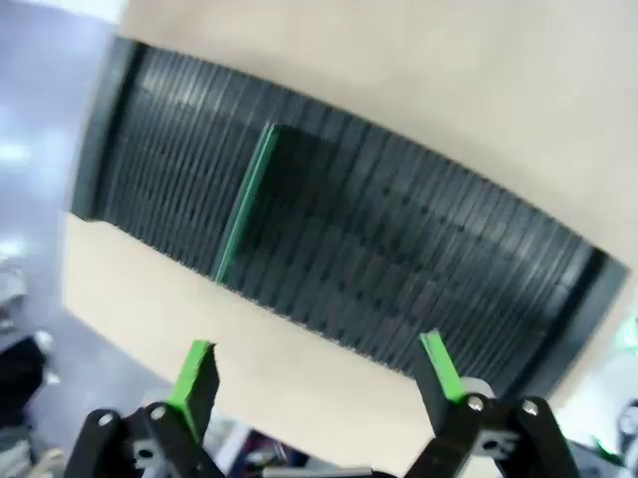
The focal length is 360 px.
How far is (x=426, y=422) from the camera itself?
310 millimetres

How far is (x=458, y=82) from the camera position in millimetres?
255

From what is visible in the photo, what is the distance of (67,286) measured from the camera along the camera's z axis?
388 mm

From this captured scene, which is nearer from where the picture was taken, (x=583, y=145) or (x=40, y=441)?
(x=583, y=145)

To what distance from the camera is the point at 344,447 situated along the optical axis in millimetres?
348

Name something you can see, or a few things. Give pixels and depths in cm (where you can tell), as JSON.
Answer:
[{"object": "PCB", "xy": [241, 204]}, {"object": "rack", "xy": [419, 270], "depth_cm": 27.2}]

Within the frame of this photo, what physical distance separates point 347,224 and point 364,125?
0.076 meters

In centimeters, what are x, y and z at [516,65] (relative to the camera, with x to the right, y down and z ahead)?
(16.3, -14.8, 24.1)

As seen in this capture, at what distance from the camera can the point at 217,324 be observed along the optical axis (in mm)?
337

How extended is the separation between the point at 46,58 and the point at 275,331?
197.0 centimetres

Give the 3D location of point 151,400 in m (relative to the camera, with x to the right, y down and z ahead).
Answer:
(-0.053, 0.049, 0.098)

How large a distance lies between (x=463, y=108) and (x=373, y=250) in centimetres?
13.6

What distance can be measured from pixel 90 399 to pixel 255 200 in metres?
2.210

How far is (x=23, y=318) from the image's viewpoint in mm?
1786

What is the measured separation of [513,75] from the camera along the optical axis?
0.798 feet

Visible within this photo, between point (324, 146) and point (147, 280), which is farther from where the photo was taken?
point (147, 280)

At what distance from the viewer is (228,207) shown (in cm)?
29.2

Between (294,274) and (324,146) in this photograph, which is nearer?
(324,146)
